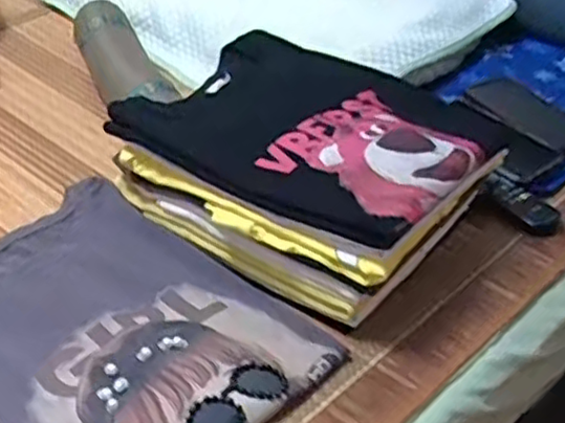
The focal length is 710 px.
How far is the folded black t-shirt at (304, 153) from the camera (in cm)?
72.2
